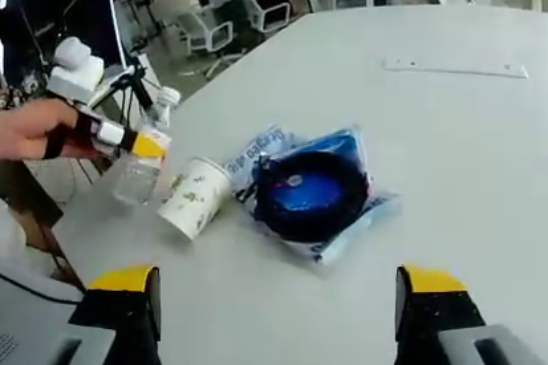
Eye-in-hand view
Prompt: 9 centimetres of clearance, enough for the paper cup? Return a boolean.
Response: True

